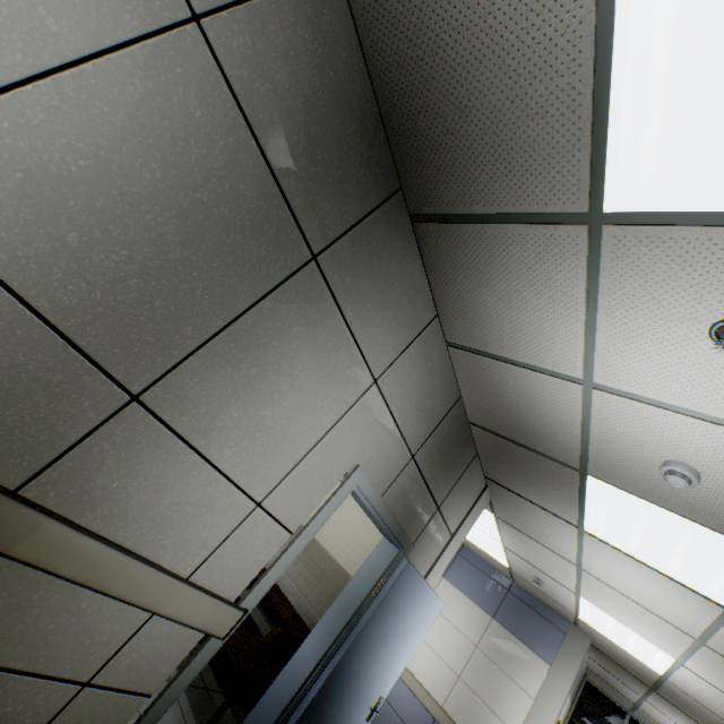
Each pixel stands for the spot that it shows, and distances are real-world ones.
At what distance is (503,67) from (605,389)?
1659 millimetres

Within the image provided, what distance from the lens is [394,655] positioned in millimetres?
3342

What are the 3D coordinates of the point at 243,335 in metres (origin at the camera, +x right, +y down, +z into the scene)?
(-0.54, -0.12, 1.66)

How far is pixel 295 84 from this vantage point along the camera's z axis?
1.50m

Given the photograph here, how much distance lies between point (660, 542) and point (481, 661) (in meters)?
4.52

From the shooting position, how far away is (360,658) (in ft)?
9.86

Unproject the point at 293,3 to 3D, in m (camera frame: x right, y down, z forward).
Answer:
(-0.27, -1.40, 1.42)

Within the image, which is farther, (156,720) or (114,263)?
(156,720)

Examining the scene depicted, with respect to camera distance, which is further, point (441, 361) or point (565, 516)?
point (565, 516)

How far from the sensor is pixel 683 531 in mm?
2381

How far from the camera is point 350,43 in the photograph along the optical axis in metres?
1.61

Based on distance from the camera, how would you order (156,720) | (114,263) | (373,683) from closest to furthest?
(114,263) < (156,720) < (373,683)

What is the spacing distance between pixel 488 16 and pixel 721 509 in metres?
2.70

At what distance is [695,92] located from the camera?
3.44ft

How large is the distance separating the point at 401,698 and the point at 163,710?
212 inches

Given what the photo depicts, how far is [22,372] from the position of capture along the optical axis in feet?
3.86

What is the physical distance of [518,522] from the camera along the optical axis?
4227 millimetres

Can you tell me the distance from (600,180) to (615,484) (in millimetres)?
2122

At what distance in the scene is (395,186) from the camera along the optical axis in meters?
2.02

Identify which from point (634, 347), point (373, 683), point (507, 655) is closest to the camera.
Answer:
point (634, 347)

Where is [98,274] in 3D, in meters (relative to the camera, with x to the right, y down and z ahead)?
(-0.90, -0.30, 1.24)

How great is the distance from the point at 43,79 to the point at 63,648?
2080mm
